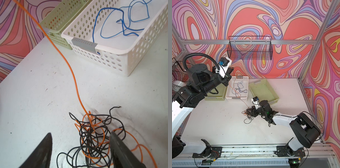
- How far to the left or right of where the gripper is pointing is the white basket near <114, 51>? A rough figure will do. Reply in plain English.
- Relative to the jaws, the side-to-side position of the white basket near <114, 51> is 6 cm to the right.
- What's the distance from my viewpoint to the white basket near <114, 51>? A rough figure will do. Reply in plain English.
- From the viewpoint of this photo, the white basket near <114, 51> is 16 cm away.
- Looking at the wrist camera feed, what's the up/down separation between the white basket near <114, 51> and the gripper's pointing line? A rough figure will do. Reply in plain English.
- The up/down offset of the white basket near <114, 51> from the tool axis, in the gripper's own frame, is 6 cm up.
